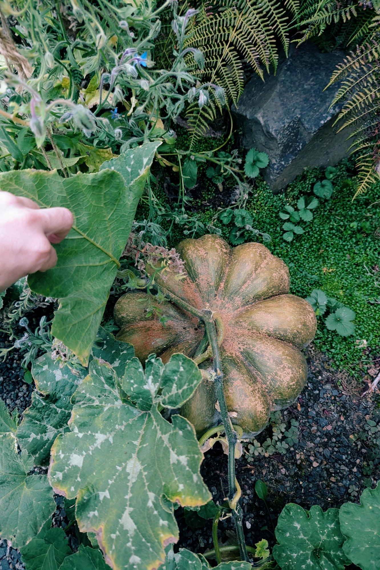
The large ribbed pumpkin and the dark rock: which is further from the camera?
the dark rock
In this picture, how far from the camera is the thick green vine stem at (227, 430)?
approx. 567 millimeters
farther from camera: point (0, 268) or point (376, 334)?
point (376, 334)
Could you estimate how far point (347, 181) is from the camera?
approx. 906 millimeters
